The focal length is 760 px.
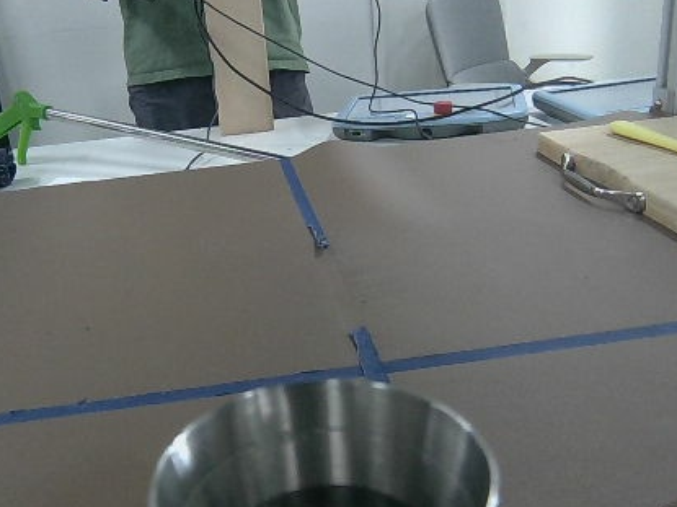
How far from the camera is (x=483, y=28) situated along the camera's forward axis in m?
2.512

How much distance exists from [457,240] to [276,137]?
79.7 centimetres

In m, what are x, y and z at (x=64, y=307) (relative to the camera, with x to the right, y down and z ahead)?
(-0.163, 0.032, 0.441)

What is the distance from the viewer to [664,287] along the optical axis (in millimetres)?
414

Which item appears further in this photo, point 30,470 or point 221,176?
point 221,176

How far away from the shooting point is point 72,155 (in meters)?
1.250

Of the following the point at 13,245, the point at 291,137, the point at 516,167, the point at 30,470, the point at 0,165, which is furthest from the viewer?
the point at 291,137

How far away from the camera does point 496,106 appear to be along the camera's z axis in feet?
3.927

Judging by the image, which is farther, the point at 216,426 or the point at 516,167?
the point at 516,167

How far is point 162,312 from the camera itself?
1.395ft

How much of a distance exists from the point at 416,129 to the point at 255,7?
34.3 cm

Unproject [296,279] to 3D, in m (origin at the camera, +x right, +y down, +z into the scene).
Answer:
(-0.026, 0.016, 0.454)

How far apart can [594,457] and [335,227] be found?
0.923 feet

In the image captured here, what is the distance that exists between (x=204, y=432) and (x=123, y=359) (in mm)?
278

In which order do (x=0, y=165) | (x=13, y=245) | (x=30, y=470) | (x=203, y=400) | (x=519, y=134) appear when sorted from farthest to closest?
(x=0, y=165), (x=519, y=134), (x=13, y=245), (x=203, y=400), (x=30, y=470)

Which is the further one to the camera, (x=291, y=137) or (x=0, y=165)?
(x=291, y=137)

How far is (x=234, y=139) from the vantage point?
49.72 inches

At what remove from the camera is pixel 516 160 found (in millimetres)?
655

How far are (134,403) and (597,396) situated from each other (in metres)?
0.200

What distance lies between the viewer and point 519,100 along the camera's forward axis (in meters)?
1.221

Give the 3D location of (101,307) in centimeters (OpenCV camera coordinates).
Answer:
(-13.9, 3.2, 43.8)

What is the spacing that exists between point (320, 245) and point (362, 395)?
38.3 centimetres

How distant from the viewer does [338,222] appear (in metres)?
0.544
